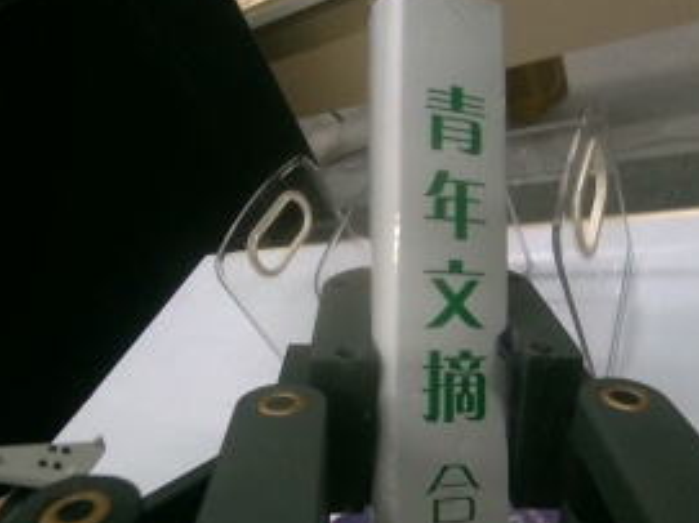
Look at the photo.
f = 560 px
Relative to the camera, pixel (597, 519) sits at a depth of 0.068 meters.
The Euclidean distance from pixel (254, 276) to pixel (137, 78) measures 1.346 meters.
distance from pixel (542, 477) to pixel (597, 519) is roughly 0.012 meters
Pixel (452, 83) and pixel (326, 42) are 1.821 meters apart.
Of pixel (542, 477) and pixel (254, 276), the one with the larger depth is pixel (254, 276).
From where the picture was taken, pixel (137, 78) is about 1.564 meters away.
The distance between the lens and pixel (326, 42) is 1.783 meters.
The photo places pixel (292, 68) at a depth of 1.906 meters.
